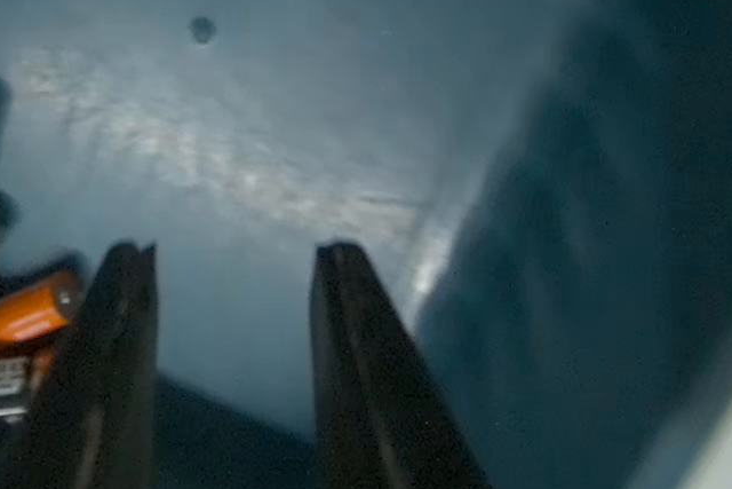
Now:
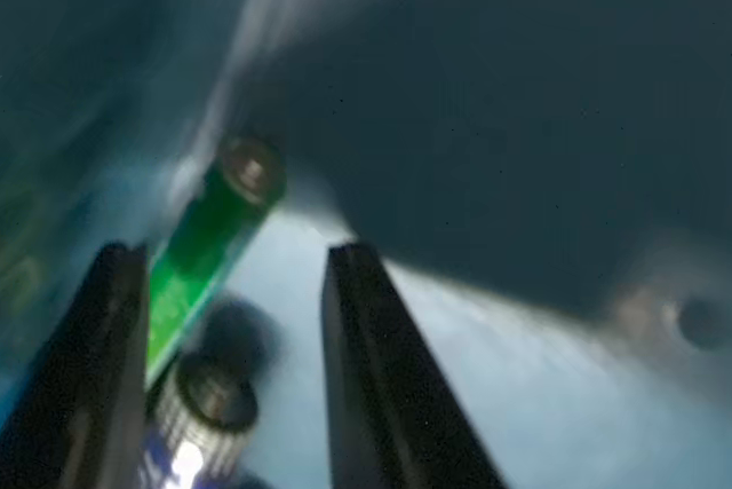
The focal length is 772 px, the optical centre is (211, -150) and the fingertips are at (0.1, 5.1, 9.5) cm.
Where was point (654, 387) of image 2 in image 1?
[184, 73]
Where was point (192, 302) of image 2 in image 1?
out of view
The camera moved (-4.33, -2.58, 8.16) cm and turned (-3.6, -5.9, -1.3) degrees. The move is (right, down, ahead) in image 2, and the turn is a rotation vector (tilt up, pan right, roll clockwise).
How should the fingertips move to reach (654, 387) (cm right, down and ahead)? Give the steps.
Same point in image 1: (184, 73)
Lens distortion: small
Without the rotation = (184, 73) rotated by (3.6, 5.9, 1.3) degrees = (259, 22)
Shift in x = 259 − 654 = -395 px
Pixels from centre = 259 − 211 = 48 px
Depth = (focal length × move right − pixels from centre × move ahead) / shift = (772 × (-4.33) − 48 × 8.16) / (-395) = (-3342.76 − 391.68) / (-395) = -3734.44 / (-395) = 9.5 cm
Right of the camera ≈ 5.4 cm
Down from the camera ≈ 6.1 cm
Offset = (right, down, depth) − fingertips = (5.4, 6.1, 9.5) − (0.1, 5.1, 9.5) = (5.3, 1.0, 0.0) cm
Between the fingers? no
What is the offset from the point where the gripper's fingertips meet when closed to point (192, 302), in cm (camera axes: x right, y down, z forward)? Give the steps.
Same point in image 1: out of view, so can't triangulate
Depth ≈ 10.3 cm
Right of the camera ≈ -0.2 cm
Down from the camera ≈ 5.6 cm
Offset = (right, down, depth) − fingertips = (-0.2, 5.6, 10.3) − (0.1, 5.1, 9.5) = (-0.3, 0.5, 0.8) cm
Between the fingers? yes
